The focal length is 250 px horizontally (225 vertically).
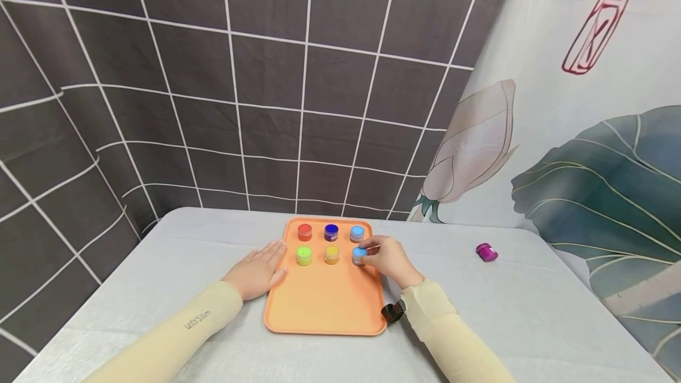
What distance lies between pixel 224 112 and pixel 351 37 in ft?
0.925

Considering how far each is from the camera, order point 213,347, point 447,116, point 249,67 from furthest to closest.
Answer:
1. point 447,116
2. point 249,67
3. point 213,347

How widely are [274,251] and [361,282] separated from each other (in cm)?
19.8

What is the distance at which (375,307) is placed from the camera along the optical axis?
476mm

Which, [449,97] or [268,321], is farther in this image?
[449,97]

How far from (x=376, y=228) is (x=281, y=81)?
1.442 feet

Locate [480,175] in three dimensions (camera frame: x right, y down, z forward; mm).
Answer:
(344, -43, 599)

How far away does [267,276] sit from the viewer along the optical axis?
47.4 centimetres

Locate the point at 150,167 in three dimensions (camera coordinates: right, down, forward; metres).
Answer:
(-0.429, -0.062, 0.575)

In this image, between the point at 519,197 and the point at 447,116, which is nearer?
the point at 447,116

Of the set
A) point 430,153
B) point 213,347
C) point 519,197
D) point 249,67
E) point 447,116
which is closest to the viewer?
point 213,347

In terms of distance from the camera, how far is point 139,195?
0.594 meters

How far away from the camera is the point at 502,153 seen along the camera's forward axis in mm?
568

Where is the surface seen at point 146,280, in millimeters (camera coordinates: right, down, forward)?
(-367, 191, 482)

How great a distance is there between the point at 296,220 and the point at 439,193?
1.226 feet

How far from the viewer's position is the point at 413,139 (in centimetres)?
53.0

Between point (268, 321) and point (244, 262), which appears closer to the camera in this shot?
point (268, 321)

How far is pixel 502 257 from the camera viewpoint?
1.991ft

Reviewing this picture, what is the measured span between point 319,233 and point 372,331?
0.265 meters

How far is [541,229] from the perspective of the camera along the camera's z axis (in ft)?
2.292

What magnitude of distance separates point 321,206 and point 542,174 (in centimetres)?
55.5

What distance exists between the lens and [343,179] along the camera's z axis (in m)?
0.608

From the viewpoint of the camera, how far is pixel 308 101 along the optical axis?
0.491 m
